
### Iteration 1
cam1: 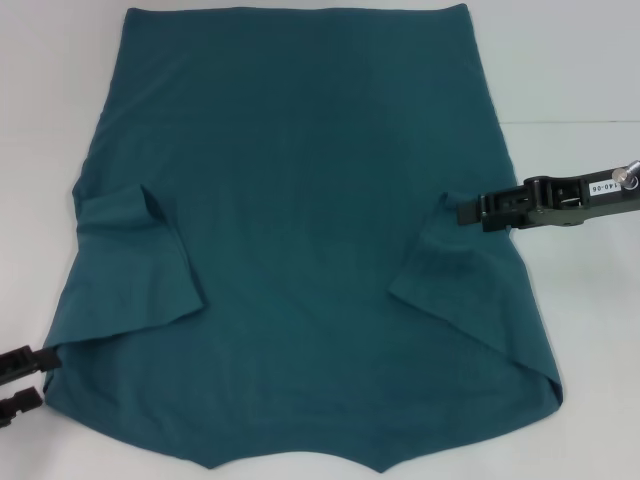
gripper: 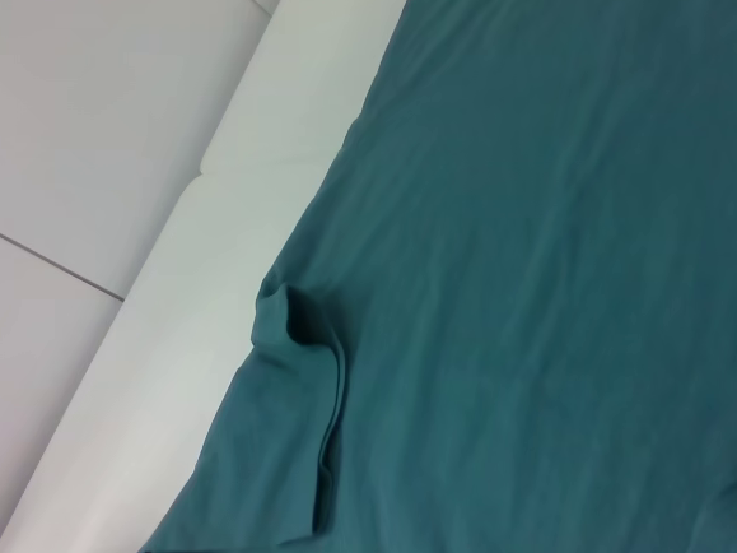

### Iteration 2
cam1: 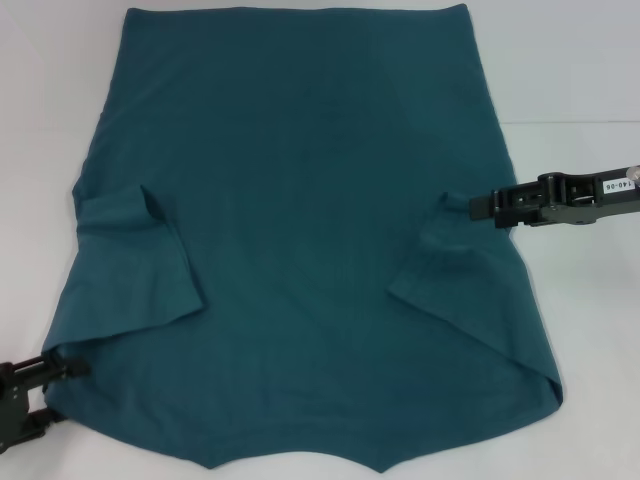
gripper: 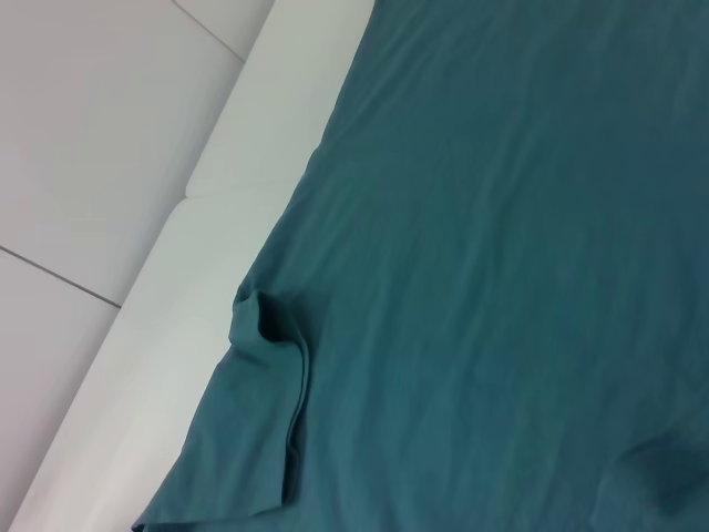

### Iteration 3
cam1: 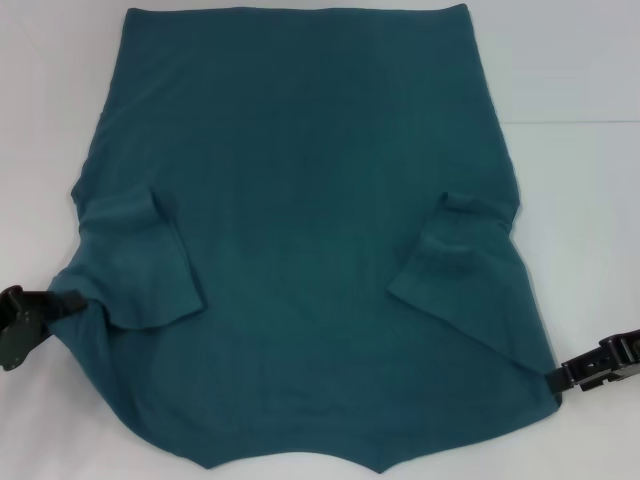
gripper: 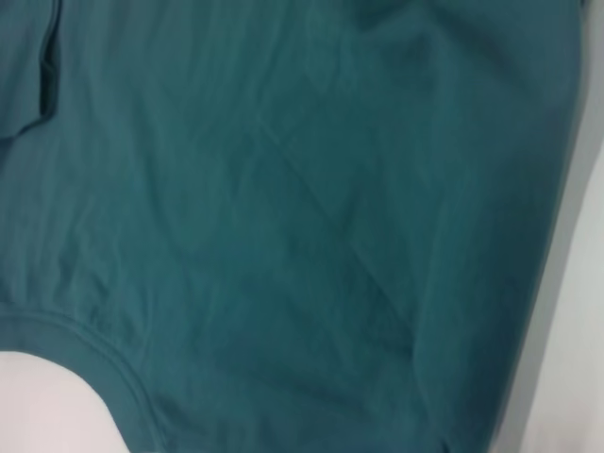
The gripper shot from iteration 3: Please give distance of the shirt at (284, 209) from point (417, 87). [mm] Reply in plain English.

That's roughly 84 mm.

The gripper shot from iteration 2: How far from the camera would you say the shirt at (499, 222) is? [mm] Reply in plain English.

Its depth is about 441 mm.

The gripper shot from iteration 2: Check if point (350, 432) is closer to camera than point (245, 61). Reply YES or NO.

YES

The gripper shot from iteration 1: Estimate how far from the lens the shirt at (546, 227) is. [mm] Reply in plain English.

About 436 mm.

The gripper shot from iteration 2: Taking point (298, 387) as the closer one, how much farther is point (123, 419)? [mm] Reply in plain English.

by 187 mm

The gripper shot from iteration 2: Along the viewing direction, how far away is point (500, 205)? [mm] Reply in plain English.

Roughly 448 mm from the viewpoint.

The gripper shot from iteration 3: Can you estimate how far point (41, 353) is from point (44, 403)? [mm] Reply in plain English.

Somewhere around 31 mm.

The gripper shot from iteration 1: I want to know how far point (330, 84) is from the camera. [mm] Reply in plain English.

734 mm from the camera.

